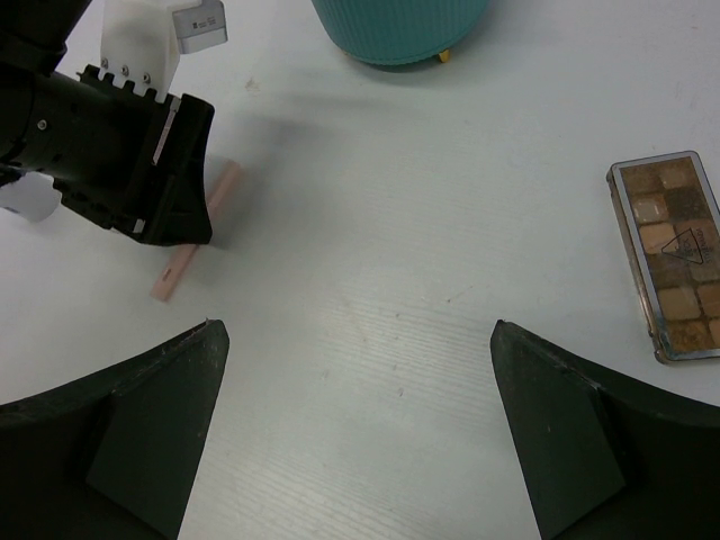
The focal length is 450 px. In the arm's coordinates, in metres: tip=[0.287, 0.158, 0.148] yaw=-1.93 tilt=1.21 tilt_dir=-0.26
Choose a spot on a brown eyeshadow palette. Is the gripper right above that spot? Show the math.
Brown eyeshadow palette: pixel (666, 207)
Spot straight below the gripper: (418, 377)
Offset right in the picture ≈ 0.160 m
Offset up in the picture ≈ 0.097 m
Picture right, in the arm's axes = (cos(yaw), sin(yaw)) = (cos(-1.93), sin(-1.93)) = (-0.352, -0.936)
Picture up, in the arm's axes = (-sin(yaw), cos(yaw)) = (0.936, -0.352)
Move = offset right × picture right + offset up × picture up = 0.160 × (-0.352, -0.936) + 0.097 × (0.936, -0.352) = (0.034, -0.184) m
Goal = tip + move = (0.287, 0.158) + (0.034, -0.184) = (0.321, -0.026) m
Distance to move = √(0.034² + (-0.184)²) = 0.187 m
Lined up (within 0.02 m)? 0.187 ≥ 0.02, so no
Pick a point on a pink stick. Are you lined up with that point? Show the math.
Pink stick: pixel (171, 276)
Spot straight below the gripper: (418, 377)
Offset right in the picture ≈ -0.197 m
Offset up in the picture ≈ 0.085 m
Picture right, in the arm's axes = (cos(yaw), sin(yaw)) = (cos(-1.93), sin(-1.93)) = (-0.352, -0.936)
Picture up, in the arm's axes = (-sin(yaw), cos(yaw)) = (0.936, -0.352)
Move = offset right × picture right + offset up × picture up = -0.197 × (-0.352, -0.936) + 0.085 × (0.936, -0.352) = (0.149, 0.154) m
Goal = tip + move = (0.287, 0.158) + (0.149, 0.154) = (0.436, 0.312) m
Distance to move = √(0.149² + 0.154²) = 0.214 m
Lined up (within 0.02 m)? 0.214 ≥ 0.02, so no
